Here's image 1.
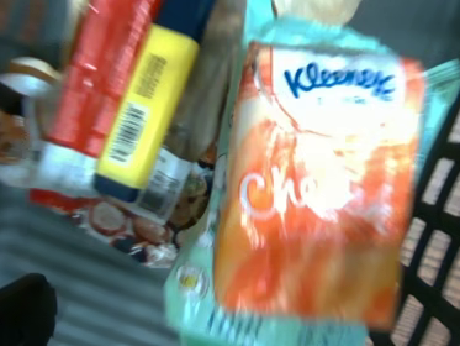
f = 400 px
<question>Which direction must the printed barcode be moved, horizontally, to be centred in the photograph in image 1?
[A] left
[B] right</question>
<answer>B</answer>
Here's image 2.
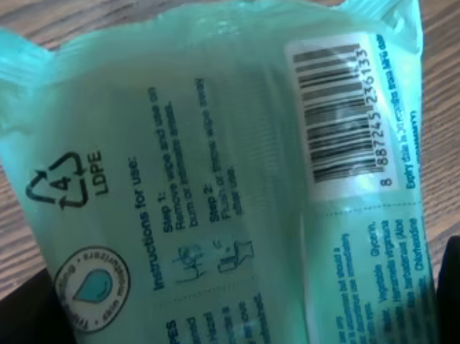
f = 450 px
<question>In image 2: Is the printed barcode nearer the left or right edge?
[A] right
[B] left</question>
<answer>A</answer>
